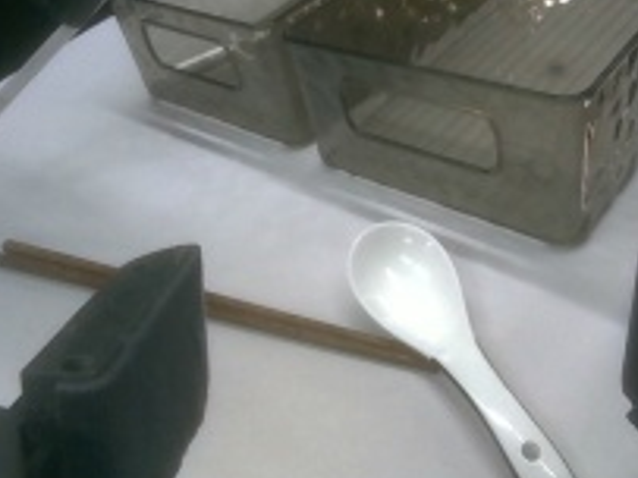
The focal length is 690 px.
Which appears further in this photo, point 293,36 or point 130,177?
point 130,177

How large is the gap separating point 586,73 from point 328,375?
0.762 ft

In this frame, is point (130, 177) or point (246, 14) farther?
point (246, 14)

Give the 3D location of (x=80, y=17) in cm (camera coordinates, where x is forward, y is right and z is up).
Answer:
(32.6, -11.1, 10.4)

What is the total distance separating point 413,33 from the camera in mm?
411

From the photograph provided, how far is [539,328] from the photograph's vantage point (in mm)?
262

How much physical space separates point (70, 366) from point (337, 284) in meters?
0.239

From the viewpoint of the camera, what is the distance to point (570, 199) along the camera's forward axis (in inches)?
10.56

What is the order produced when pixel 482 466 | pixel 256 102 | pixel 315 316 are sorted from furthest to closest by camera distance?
pixel 256 102, pixel 315 316, pixel 482 466

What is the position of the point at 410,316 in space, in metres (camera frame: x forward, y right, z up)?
(0.271, 0.037, -0.031)

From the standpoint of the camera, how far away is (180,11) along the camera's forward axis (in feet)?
1.238

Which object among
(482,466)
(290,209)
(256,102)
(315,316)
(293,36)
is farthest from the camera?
(256,102)

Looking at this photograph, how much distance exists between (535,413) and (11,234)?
0.302 meters

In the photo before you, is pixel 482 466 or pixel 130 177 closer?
pixel 482 466

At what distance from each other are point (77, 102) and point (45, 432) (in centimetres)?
46.5

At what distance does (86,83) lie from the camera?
20.23 inches

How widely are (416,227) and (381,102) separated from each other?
0.060 metres

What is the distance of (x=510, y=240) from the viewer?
0.299m

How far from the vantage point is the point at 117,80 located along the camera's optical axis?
505mm

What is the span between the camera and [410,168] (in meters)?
0.322

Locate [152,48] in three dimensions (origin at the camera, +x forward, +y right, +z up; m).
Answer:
(0.430, -0.102, 0.118)

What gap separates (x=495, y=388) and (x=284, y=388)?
8.4 centimetres

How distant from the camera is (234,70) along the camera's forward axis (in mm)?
381
